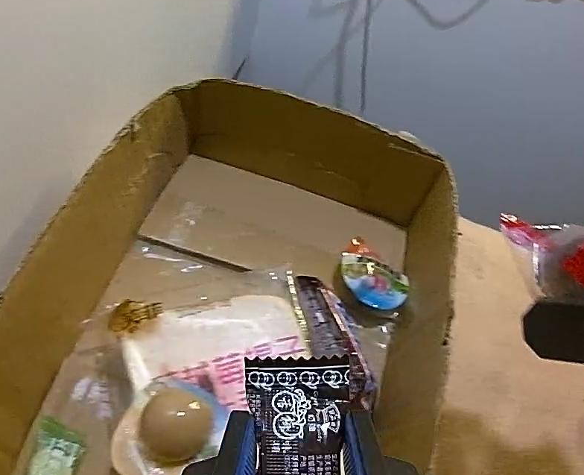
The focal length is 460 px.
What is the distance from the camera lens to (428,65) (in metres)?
0.631

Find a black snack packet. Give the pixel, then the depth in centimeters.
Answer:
(300, 447), 10.9 centimeters

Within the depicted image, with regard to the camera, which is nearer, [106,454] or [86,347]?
[106,454]

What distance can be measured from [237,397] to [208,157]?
181 millimetres

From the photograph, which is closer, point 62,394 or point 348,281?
point 62,394

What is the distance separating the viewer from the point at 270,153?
294mm

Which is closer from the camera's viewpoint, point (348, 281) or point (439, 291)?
point (439, 291)

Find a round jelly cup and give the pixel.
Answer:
(375, 288)

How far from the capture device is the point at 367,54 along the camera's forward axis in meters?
0.643

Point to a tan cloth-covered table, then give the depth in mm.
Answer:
(518, 407), 231 mm

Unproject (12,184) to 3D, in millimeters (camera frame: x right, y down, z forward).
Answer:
(-139, -31, 199)

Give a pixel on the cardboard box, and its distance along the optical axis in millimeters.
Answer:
(25,332), 170 millimeters

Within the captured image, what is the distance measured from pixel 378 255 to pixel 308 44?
0.501 meters

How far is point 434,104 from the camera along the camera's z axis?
0.674 m

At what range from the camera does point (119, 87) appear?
0.293m

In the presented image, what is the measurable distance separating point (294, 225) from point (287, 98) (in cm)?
7.7

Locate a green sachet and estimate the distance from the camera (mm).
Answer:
(48, 465), 161 mm

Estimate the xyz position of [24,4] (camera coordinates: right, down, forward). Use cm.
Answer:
(-11.6, -10.8, 15.9)

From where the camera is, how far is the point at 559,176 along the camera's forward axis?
700 millimetres

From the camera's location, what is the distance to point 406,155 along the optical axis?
262 mm

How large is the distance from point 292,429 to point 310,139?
0.201 metres

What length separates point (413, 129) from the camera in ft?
2.345
